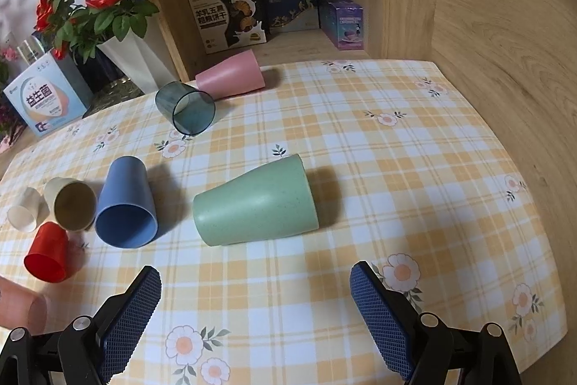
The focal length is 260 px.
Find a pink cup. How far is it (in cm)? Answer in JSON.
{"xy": [237, 74], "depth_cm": 38.1}
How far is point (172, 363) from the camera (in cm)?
20.0
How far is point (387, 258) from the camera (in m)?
0.22
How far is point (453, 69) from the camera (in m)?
0.34
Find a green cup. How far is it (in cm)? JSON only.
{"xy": [267, 203], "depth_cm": 21.2}
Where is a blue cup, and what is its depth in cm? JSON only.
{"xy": [126, 222], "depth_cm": 29.1}
